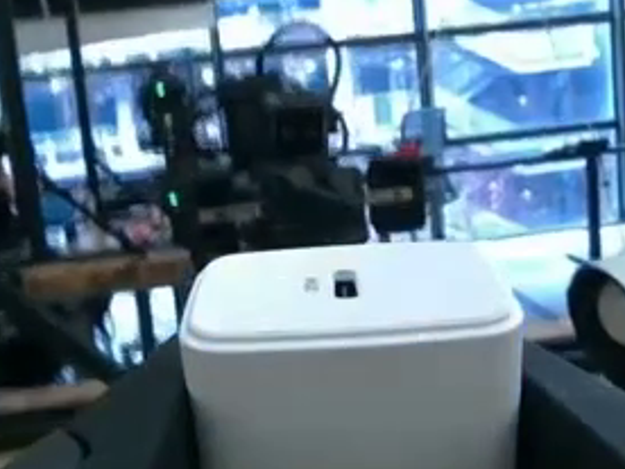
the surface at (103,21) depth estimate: 395cm
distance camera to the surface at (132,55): 400cm
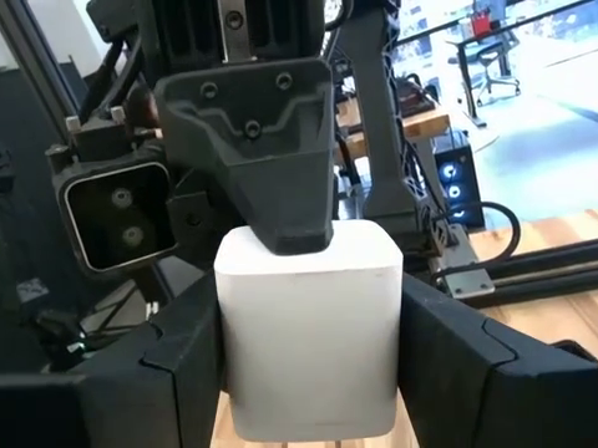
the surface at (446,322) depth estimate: 7cm
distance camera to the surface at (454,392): 7cm
